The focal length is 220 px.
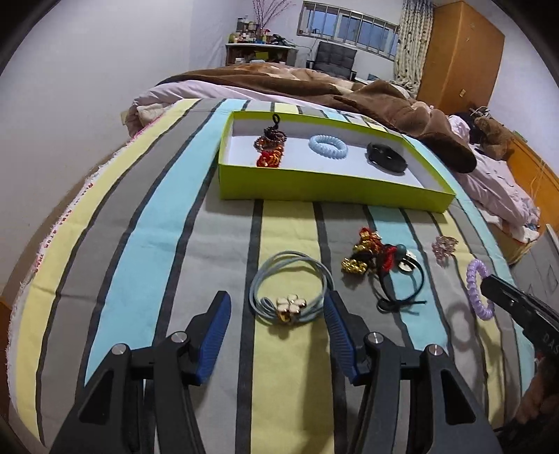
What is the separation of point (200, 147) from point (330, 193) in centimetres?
16.4

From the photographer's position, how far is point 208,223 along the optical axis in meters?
0.159

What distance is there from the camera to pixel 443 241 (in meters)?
0.183

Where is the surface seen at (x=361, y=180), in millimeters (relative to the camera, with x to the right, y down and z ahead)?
(73, -52, 171)

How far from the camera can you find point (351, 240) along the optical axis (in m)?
0.168

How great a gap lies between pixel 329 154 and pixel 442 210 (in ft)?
0.549

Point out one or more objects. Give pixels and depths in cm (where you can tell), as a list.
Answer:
- black cord [381, 264]
- pink rhinestone clip [444, 246]: 17.7 cm
- black band [386, 158]
- pale blue coil tie [327, 147]

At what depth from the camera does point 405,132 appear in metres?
0.522

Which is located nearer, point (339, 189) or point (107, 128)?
point (339, 189)

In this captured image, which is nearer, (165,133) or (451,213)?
(451,213)

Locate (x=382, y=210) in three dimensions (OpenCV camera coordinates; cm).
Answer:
(10.9, -3.1, 20.0)

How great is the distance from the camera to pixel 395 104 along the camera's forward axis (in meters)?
0.568

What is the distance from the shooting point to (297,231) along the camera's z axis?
166mm

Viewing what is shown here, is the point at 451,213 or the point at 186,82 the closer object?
the point at 451,213

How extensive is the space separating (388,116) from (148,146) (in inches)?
27.65

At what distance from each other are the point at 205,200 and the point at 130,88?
4.708 ft

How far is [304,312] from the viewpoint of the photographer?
12.3 centimetres

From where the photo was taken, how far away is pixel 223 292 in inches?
4.51
